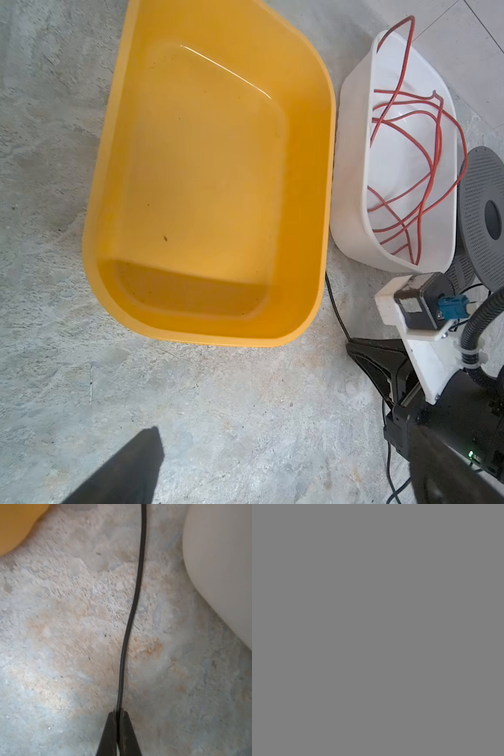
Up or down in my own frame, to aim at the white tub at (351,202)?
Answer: Going by the hand-eye camera, the hand must shift toward the white tub at (351,202) up.
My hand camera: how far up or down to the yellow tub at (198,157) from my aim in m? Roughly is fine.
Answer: The up/down offset of the yellow tub at (198,157) from the tool axis, in the gripper frame, is 0.06 m up.
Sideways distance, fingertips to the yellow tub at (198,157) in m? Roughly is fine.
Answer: With respect to the gripper tips, the lateral displacement of the yellow tub at (198,157) is 0.07 m left.
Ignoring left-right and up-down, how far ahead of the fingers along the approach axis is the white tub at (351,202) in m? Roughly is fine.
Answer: Along where the gripper points, the separation between its tips and the white tub at (351,202) is 0.22 m.
